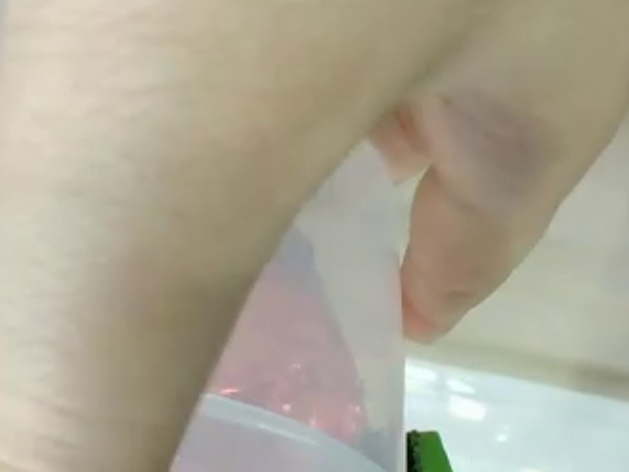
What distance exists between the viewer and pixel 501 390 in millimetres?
361

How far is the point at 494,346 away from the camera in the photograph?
1.120 ft

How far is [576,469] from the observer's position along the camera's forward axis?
1.288 feet

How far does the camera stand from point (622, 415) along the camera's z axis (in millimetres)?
354

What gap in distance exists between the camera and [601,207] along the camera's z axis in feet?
0.889

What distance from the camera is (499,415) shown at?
0.374m

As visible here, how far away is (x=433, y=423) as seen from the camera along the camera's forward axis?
0.387 m

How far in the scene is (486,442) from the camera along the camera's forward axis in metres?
0.391

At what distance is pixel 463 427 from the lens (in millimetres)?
384
